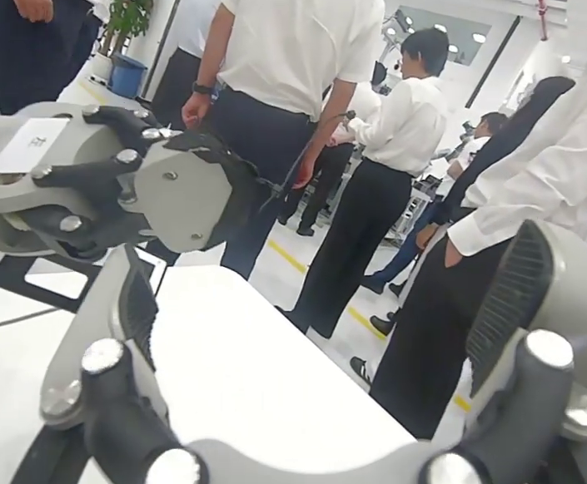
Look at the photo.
1. Is the point at (396,88) nearer to the camera than the point at (268,387), or the other way round? Tell me briefly.
It's the point at (268,387).
2. Would you say the point at (222,344) or the point at (334,18) is farther from the camera? Tell me briefly.
Farther: the point at (334,18)
3. How far does the point at (360,36) lie from the point of view of this shot? (Unit: m) Tell me briefly.
Somewhere near 1.071 m.
